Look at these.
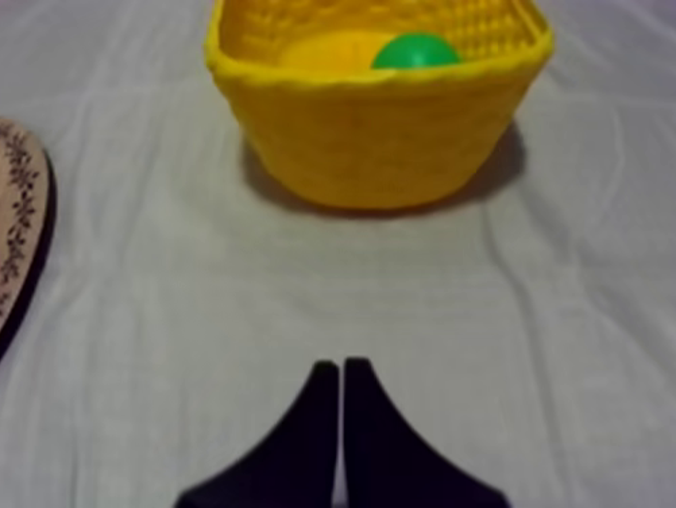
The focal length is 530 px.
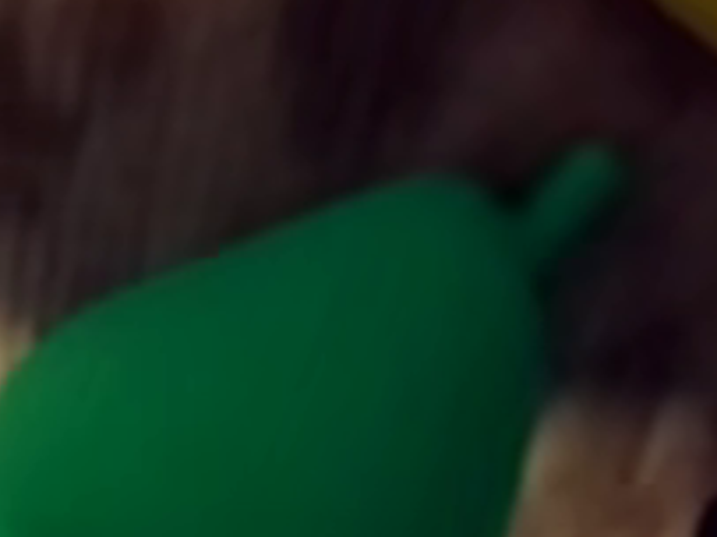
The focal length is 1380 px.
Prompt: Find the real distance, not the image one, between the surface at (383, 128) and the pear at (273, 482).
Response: Taking depth into account, the surface at (383, 128) and the pear at (273, 482) are 5.3cm apart.

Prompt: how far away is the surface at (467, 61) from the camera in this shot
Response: The surface at (467, 61) has a depth from the camera of 16.6cm.

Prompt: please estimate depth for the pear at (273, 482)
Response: In camera coordinates, the pear at (273, 482) has a depth of 13.9cm.

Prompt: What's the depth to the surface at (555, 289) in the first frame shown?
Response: The camera is separated from the surface at (555, 289) in the first frame shown by 27.8cm.

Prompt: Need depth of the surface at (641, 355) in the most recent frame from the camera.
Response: From where the picture was taken, the surface at (641, 355) in the most recent frame is about 17.5cm away.

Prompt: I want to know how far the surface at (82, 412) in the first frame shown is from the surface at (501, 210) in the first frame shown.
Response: The surface at (82, 412) in the first frame shown and the surface at (501, 210) in the first frame shown are 26.9cm apart.

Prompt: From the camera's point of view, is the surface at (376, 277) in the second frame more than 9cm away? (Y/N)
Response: Y

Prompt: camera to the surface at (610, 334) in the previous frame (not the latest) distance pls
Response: The surface at (610, 334) in the previous frame (not the latest) appears at a camera distance of 26.0cm.

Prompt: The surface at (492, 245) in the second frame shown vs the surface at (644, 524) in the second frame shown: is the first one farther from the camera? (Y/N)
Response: N

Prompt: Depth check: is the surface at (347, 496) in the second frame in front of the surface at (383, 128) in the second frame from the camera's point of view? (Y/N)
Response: Y

